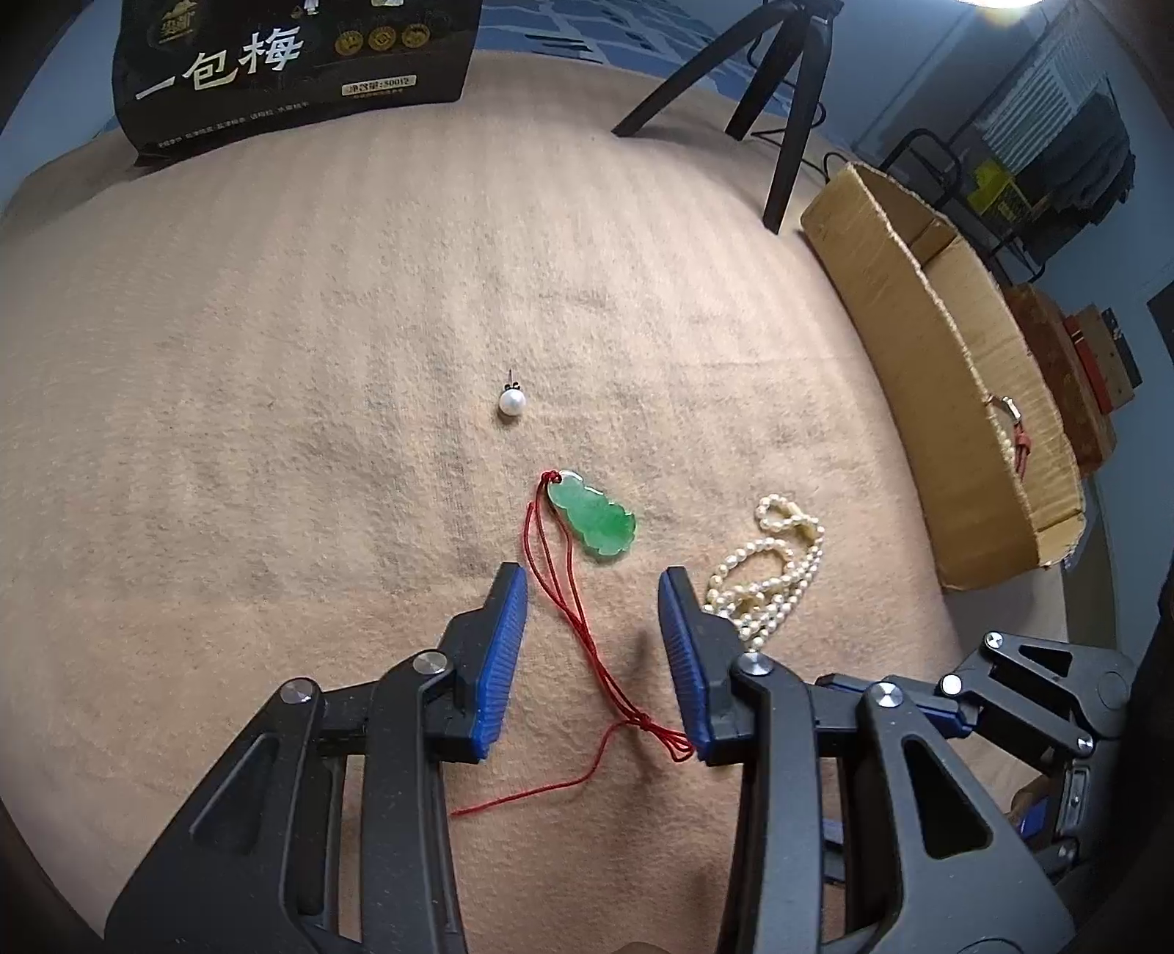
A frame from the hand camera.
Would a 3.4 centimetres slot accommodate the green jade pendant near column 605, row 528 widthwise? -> yes
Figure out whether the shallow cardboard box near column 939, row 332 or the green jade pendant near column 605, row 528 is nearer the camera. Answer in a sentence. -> Between the green jade pendant near column 605, row 528 and the shallow cardboard box near column 939, row 332, the one closer to the camera is the green jade pendant.
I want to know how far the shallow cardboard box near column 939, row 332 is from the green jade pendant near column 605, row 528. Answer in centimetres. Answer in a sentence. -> The estimated distance from the green jade pendant near column 605, row 528 to the shallow cardboard box near column 939, row 332 is 18.3 centimetres.
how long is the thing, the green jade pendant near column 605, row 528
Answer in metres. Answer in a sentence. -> Based on the photo, the length of the green jade pendant near column 605, row 528 is estimated at 0.031 metres.
